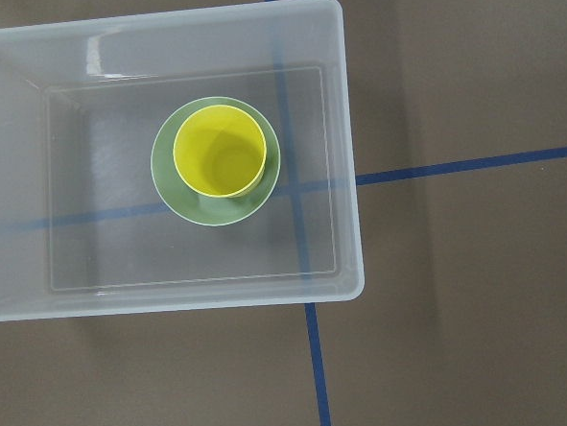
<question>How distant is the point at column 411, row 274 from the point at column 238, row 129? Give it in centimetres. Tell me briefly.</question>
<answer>Roughly 21.5 centimetres.</answer>
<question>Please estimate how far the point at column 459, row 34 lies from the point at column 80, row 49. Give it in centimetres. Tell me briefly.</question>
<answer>~36.4 centimetres</answer>
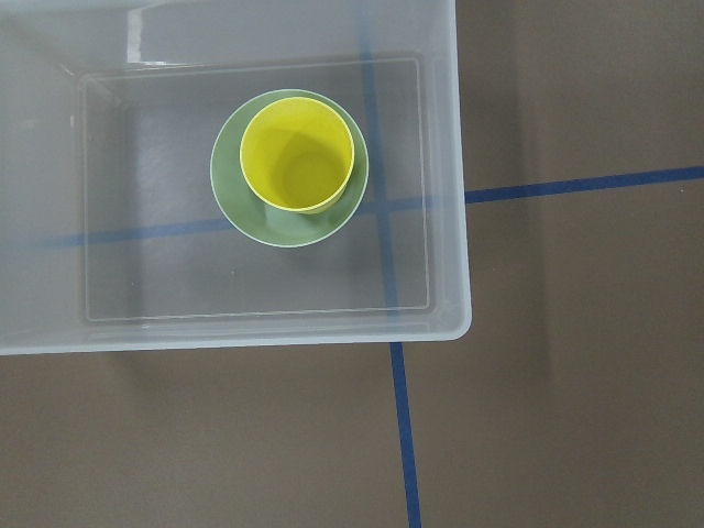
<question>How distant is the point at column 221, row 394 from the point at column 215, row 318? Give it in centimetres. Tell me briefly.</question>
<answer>Roughly 6.3 centimetres.</answer>
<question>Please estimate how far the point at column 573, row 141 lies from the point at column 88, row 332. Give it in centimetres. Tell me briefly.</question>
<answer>~41.9 centimetres</answer>
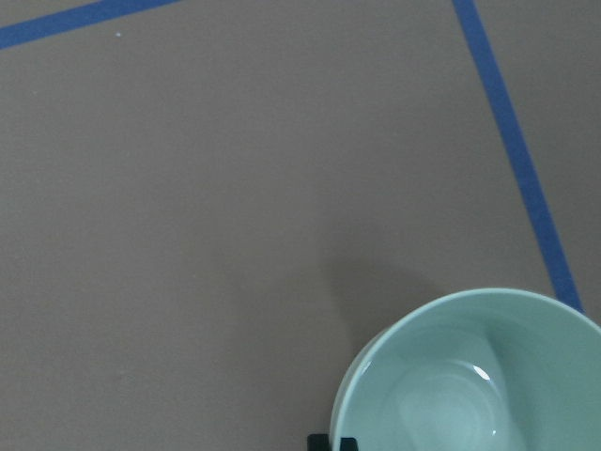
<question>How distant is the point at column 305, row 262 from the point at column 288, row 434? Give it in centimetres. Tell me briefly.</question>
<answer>Roughly 7.4 centimetres.</answer>
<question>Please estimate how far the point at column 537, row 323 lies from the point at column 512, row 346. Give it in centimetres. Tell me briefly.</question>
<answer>~2.0 centimetres</answer>
